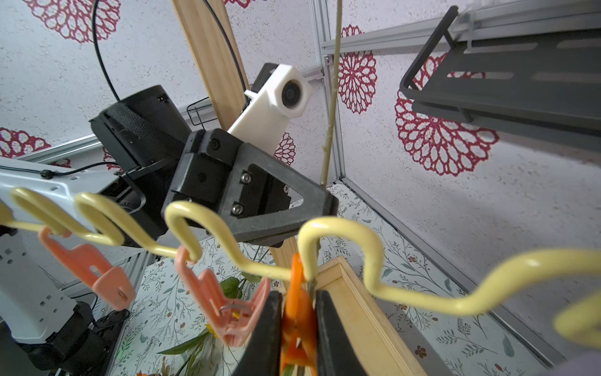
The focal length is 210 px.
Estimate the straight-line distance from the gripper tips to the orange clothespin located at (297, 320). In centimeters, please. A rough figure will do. roughly 2 centimeters
